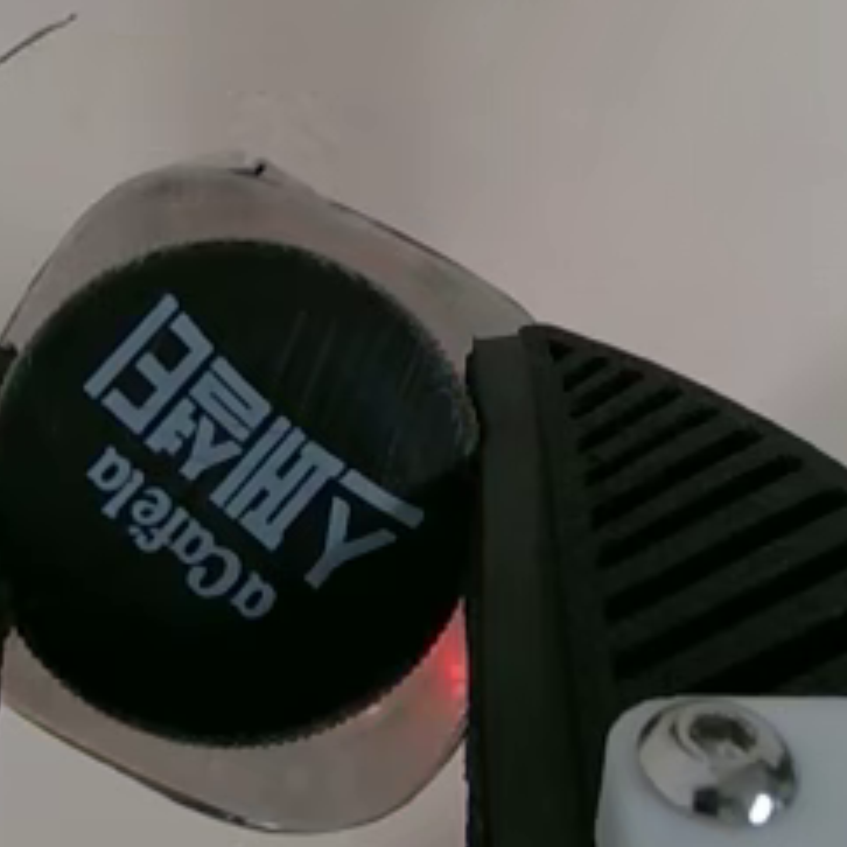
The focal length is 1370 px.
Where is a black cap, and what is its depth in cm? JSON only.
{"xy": [225, 460], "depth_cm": 10.5}
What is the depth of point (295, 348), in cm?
10.7
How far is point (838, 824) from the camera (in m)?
0.06
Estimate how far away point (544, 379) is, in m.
0.12
